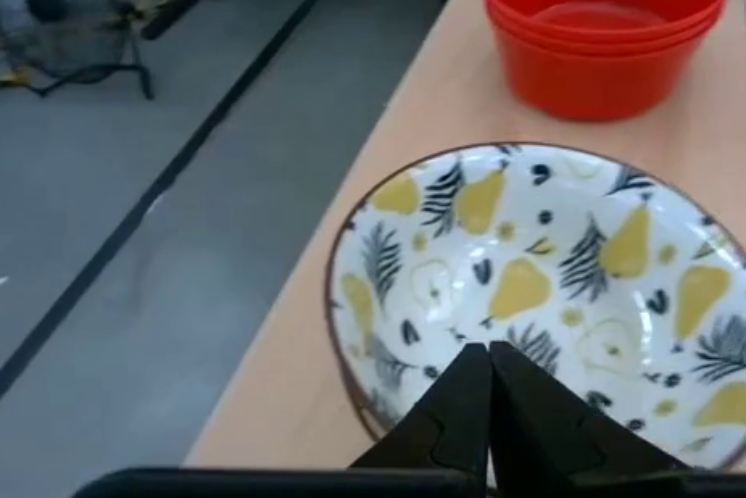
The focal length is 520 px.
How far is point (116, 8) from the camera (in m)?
2.054
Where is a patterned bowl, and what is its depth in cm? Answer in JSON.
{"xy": [524, 244], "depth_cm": 19.3}
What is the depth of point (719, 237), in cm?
16.0
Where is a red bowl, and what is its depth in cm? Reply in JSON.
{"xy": [595, 10], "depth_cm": 31.4}
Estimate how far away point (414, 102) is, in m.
0.306
